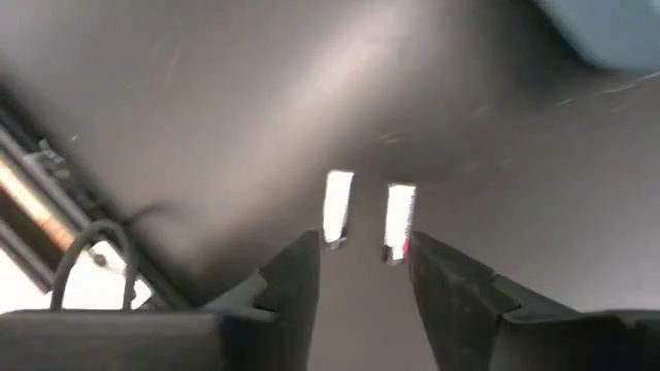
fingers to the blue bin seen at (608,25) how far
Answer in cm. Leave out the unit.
17.4

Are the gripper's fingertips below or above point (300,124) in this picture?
below

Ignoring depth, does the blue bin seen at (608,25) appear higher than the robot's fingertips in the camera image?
yes

